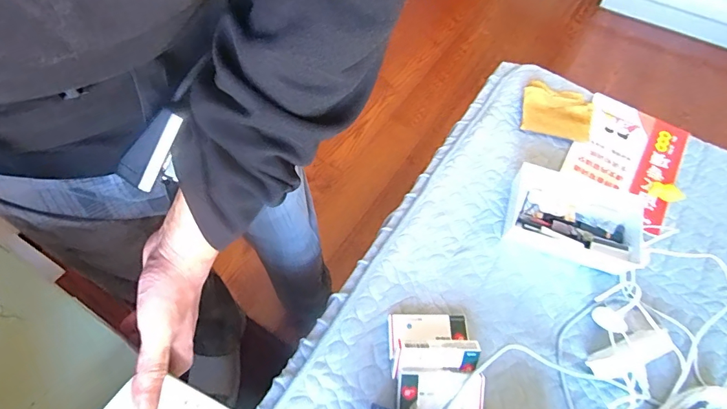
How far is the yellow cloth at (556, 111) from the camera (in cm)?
92.9
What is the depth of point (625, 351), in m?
0.645
